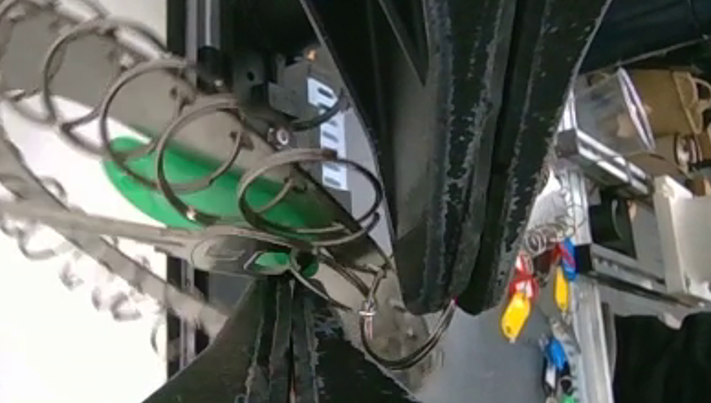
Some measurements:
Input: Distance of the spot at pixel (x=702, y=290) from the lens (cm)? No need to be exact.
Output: approx. 104 cm
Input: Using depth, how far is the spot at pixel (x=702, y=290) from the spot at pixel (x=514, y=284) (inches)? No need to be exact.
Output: approx. 18 in
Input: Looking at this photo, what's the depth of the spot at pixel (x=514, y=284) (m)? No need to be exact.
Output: approx. 0.70 m
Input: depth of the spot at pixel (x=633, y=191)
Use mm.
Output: approx. 999 mm
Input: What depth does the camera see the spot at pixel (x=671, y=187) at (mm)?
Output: approx. 1039 mm
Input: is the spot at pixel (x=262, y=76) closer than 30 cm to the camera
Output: nope
